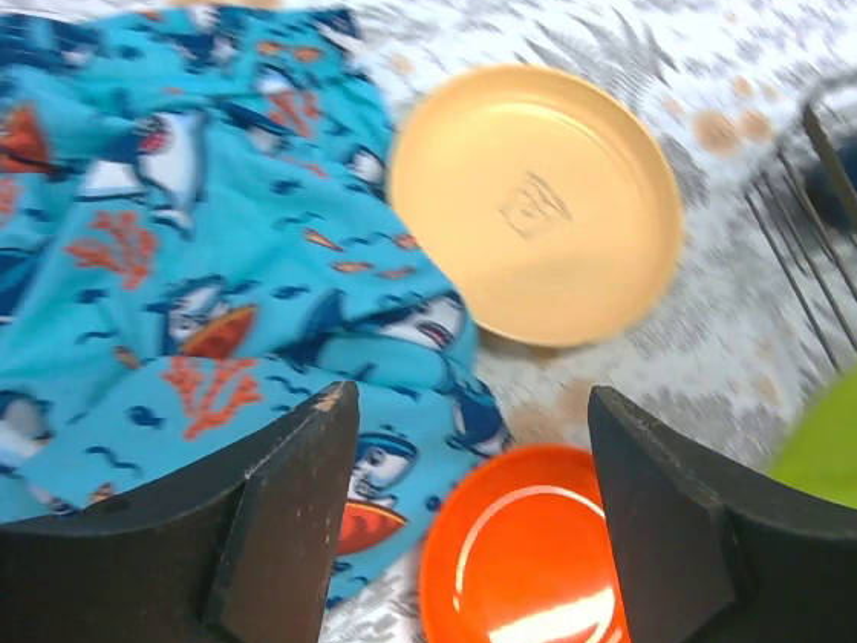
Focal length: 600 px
> To get the blue patterned cloth near (185,245) over to the yellow-orange plate near (536,205), would it have to go right or left in the image?
Right
> Which way must the blue patterned cloth near (185,245) move to reach the red-orange plate near (528,580), left or right?
Right
> Which way does the yellow-orange plate near (536,205) have to go in the picture to reach the red-orange plate near (528,580)? Up or down?
Down
> Looking at the frame, which way is the blue patterned cloth near (185,245) from the red-orange plate near (528,580), up or down?
Up
